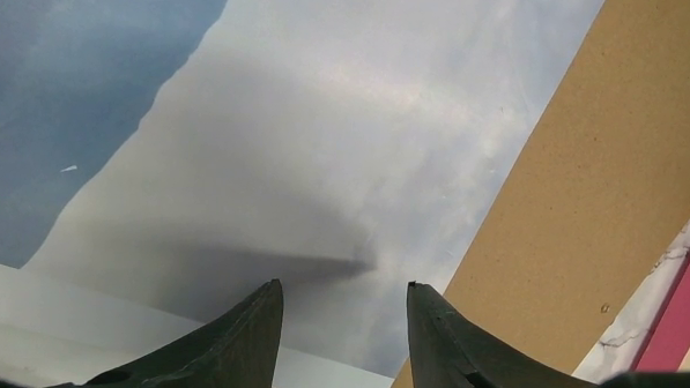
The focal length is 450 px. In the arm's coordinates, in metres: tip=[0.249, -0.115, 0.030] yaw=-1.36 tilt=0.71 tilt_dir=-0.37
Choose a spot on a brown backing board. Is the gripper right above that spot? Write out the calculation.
Brown backing board: pixel (630, 146)
Where the gripper would land: (331, 280)
Error right in the picture: about 0.143 m
Error up in the picture: about 0.042 m
Picture right, in the arm's axes = (cos(yaw), sin(yaw)) = (cos(-1.36), sin(-1.36)) = (0.209, -0.978)
Picture up, in the arm's axes = (-sin(yaw), cos(yaw)) = (0.978, 0.209)
Move = error right * picture right + error up * picture up = 0.143 * (0.209, -0.978) + 0.042 * (0.978, 0.209) = (0.071, -0.131) m
New position = tip + move = (0.249, -0.115) + (0.071, -0.131) = (0.320, -0.246) m
Distance to move = sqrt(0.071^2 + (-0.131)^2) = 0.149 m
Lined up (within 0.02 m)? 0.149 >= 0.02, so no
